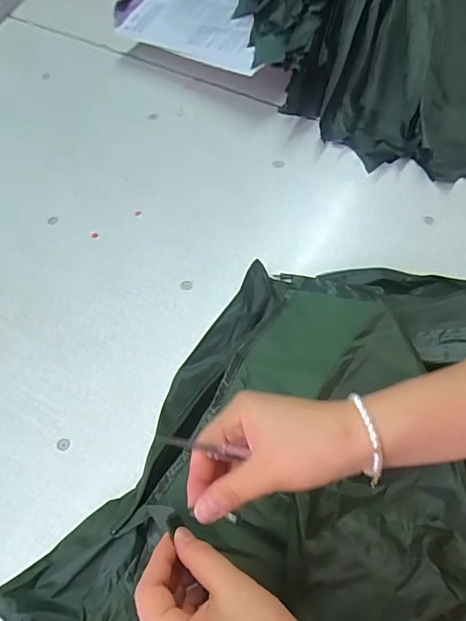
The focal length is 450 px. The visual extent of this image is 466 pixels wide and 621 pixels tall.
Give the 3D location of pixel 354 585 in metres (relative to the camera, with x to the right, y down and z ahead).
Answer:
(0.106, 0.239, 0.358)

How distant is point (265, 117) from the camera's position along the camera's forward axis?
0.75 m

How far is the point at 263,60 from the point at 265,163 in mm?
139

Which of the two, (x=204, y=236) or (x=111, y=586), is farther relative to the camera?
(x=204, y=236)

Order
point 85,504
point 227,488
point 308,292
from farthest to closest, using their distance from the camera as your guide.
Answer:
point 308,292 > point 85,504 > point 227,488

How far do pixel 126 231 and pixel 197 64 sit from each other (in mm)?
307

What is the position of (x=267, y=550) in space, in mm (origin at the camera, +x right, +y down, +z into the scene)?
(31, 220, 382)

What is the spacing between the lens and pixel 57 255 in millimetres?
624

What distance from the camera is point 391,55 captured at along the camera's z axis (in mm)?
705

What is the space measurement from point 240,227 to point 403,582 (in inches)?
18.09

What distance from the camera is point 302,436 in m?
0.26

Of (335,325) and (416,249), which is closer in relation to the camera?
(335,325)

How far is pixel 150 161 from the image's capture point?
701mm

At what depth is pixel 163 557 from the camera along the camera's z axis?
24.6 cm

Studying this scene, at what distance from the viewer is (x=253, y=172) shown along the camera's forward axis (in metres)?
0.69

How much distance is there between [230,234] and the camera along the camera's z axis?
62.7cm

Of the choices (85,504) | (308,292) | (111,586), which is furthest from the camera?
(308,292)

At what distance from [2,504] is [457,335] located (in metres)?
0.50

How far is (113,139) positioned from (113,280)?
258 mm

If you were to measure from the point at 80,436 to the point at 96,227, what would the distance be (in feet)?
0.98

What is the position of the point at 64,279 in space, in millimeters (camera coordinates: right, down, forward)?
(-218, -33, 599)

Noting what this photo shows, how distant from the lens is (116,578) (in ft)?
1.26

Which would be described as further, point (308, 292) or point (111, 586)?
point (308, 292)
